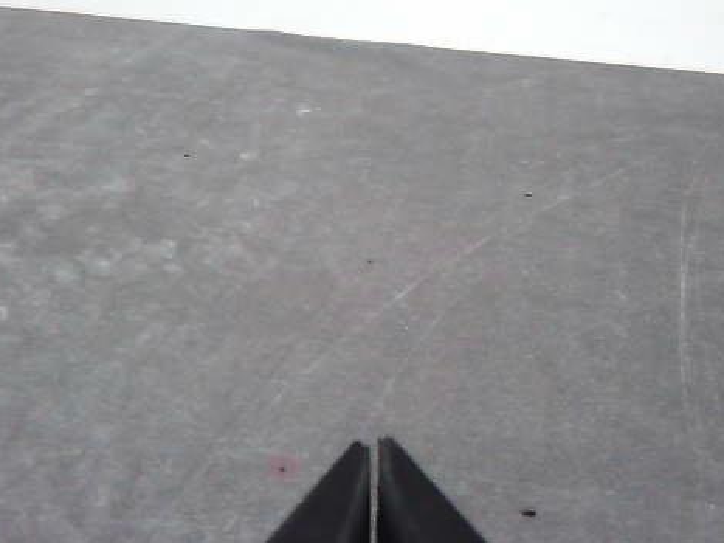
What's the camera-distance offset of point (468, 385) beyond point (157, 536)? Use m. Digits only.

0.066

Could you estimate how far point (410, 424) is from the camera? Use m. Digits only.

0.278

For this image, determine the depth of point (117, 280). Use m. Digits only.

0.350

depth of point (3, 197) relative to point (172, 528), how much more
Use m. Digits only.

0.178

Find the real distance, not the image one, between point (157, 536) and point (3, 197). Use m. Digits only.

0.263

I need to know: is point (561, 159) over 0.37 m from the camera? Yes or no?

Yes.

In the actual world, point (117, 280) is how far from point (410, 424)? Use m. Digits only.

0.168

